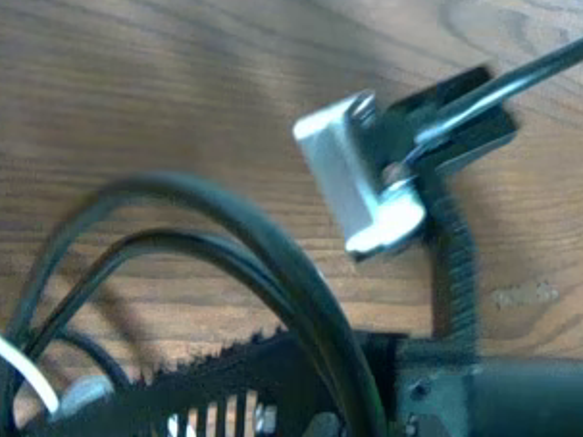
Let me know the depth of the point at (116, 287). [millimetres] Approx. 297 millimetres.
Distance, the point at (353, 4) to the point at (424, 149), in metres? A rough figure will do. Approx. 0.29 metres.
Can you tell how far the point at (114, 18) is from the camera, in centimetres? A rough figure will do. Approx. 32 centimetres.
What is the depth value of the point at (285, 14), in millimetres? Approx. 382 millimetres.
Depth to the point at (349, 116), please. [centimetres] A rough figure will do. Approx. 16 centimetres.
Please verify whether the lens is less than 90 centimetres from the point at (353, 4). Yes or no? Yes.
